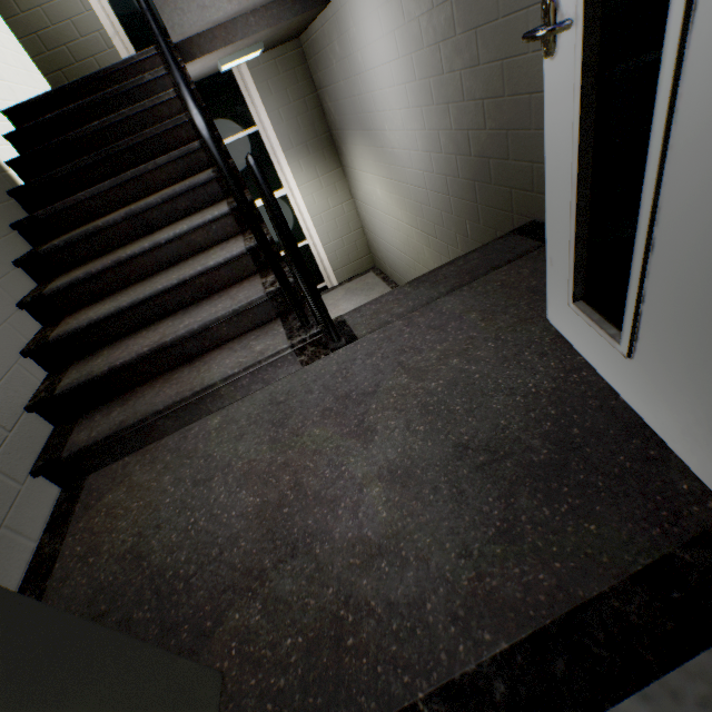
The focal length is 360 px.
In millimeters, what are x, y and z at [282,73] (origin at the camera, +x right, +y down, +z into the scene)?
(-991, -3778, 4770)

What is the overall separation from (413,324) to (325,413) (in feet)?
2.14

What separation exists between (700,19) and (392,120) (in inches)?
128

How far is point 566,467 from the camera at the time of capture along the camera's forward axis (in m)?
1.04

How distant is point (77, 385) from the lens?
1.81 metres

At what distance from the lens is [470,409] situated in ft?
4.29

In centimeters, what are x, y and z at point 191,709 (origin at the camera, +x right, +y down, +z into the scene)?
(-37, 80, 81)

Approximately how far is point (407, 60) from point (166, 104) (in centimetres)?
187

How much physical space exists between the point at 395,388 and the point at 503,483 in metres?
0.58

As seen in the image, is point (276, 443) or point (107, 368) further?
point (107, 368)

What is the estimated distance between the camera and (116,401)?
190cm

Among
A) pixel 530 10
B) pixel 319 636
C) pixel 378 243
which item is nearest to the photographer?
pixel 319 636

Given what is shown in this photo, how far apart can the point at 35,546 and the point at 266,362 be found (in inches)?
48.8

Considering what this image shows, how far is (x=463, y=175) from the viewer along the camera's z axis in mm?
2693

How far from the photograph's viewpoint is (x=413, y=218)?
3.96m

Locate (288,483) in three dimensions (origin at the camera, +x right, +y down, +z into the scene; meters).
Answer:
(-0.25, 0.48, 1.33)

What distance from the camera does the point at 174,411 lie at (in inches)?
69.1

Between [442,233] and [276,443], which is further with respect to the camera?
[442,233]

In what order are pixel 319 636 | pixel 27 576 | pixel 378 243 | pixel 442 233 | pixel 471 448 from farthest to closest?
1. pixel 378 243
2. pixel 442 233
3. pixel 27 576
4. pixel 471 448
5. pixel 319 636

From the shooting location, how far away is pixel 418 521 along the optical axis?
1067 millimetres

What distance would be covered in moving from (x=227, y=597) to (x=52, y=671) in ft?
1.84

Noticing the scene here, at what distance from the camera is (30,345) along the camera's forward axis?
1.96 m

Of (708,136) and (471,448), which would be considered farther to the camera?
(471,448)
